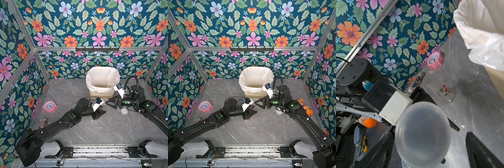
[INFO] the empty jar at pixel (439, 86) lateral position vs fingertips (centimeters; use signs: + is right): 4.7
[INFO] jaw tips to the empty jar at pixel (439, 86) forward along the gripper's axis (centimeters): 26.5
